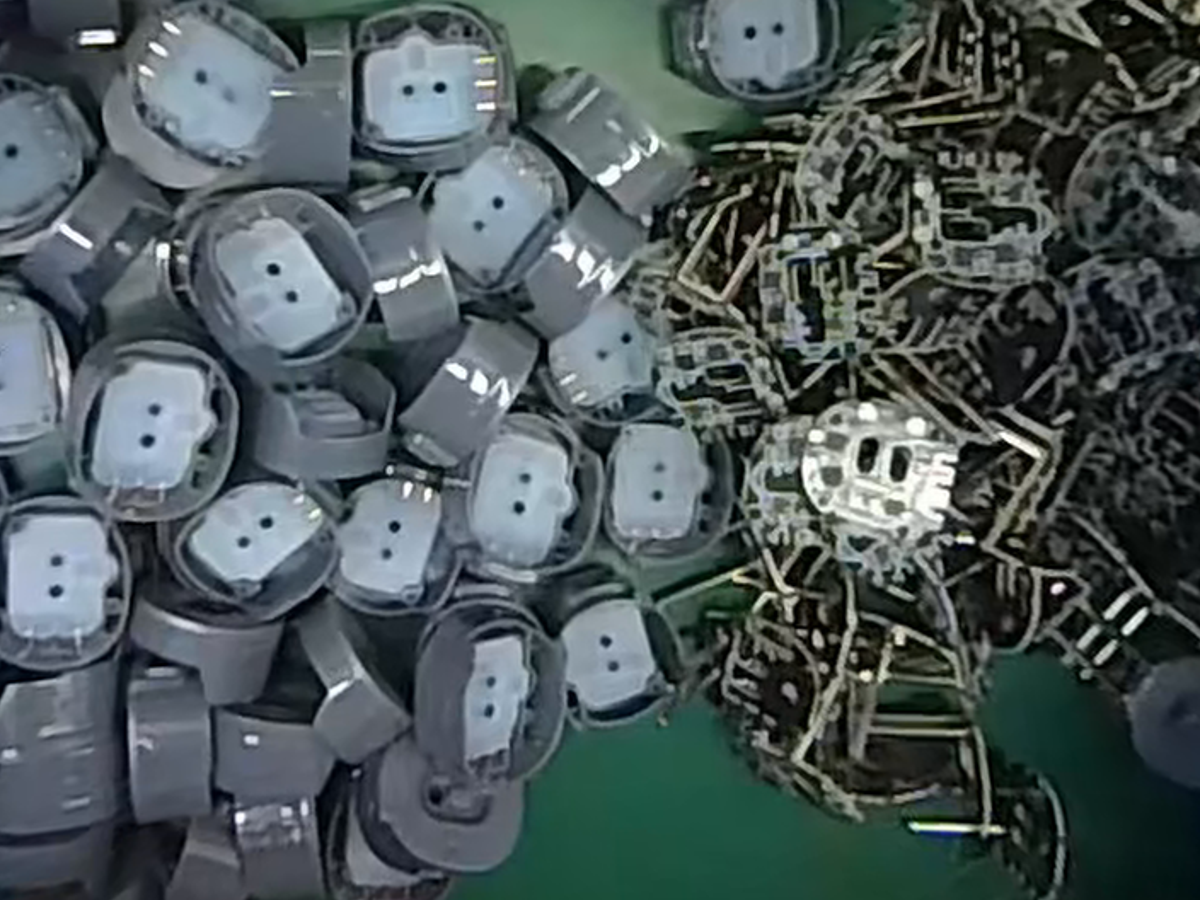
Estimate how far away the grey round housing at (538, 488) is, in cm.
23.7
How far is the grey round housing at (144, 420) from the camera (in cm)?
21.6
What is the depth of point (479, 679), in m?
0.232
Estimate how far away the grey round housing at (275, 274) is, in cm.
21.2
